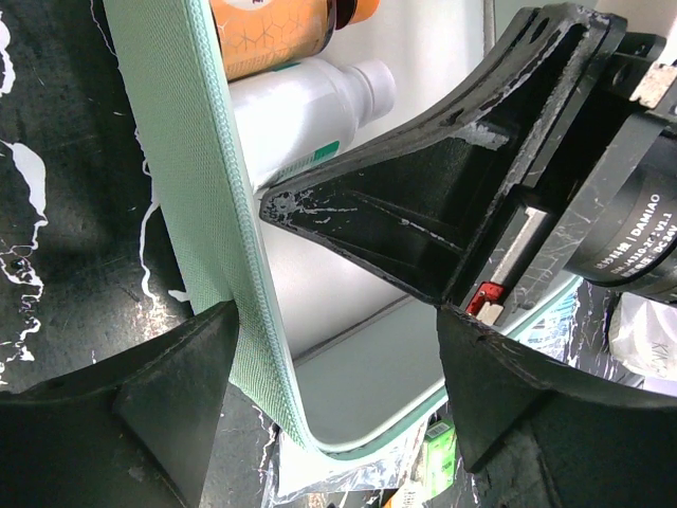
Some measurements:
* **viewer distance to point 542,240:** 12.9 cm
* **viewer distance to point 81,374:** 8.2 cm
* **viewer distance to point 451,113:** 13.5 cm
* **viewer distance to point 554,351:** 42.4 cm
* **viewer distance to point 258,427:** 23.8 cm
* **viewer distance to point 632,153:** 11.1 cm
